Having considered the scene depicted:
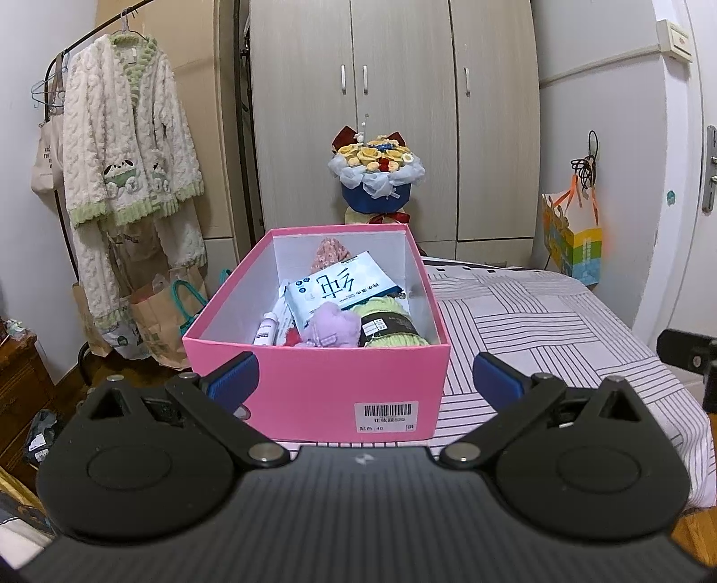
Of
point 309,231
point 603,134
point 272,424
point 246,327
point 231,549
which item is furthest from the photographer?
point 603,134

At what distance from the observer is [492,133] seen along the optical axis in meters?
1.062

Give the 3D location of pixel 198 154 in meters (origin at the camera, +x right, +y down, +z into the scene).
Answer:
(-0.638, -0.480, 1.135)

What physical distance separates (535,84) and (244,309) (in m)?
1.257

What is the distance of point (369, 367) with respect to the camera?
0.227m

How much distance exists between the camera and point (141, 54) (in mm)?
748

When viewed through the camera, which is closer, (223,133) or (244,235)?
(223,133)

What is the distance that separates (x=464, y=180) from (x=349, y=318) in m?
0.989

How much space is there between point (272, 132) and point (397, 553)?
1.168 meters

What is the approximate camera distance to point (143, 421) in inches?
2.41

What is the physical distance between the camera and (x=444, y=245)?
1.227 meters

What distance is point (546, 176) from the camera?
1110mm

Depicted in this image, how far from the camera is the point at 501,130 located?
41.62 inches

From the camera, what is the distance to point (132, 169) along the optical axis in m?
0.805

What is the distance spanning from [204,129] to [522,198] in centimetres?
125.6

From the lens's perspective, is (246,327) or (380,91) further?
(380,91)

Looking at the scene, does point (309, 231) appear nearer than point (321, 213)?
Yes

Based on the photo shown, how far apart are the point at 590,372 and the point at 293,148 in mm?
1049

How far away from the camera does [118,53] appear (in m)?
0.654

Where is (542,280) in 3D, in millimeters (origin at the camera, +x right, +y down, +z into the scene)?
(338, 7, 564)

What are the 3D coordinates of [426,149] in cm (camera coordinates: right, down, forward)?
(22.5, -43.9, 108.2)

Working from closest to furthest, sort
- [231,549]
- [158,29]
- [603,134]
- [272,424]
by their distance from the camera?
[231,549] → [272,424] → [603,134] → [158,29]

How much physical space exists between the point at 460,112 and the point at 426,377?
1.070 metres
